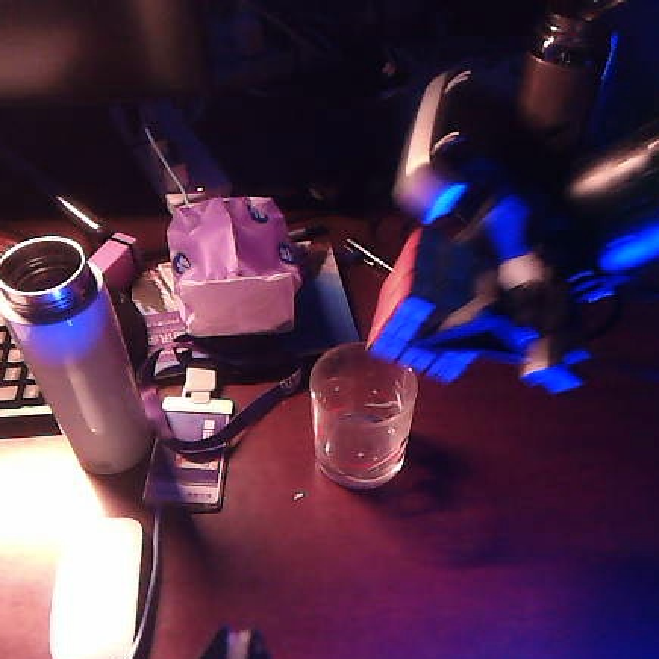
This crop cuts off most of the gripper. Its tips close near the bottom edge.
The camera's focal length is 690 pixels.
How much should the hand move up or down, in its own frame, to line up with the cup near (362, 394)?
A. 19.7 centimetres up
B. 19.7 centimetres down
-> B
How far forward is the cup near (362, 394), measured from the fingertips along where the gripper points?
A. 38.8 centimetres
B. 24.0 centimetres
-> A
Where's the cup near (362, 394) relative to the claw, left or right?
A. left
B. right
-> B
